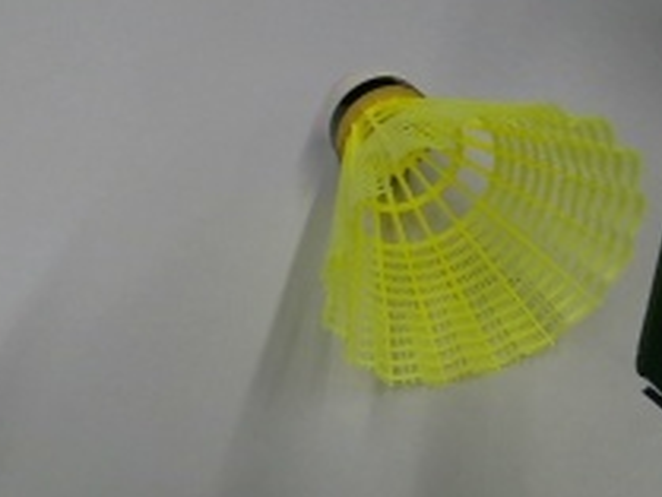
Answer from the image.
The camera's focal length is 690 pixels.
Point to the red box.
Not in frame
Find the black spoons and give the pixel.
Not found
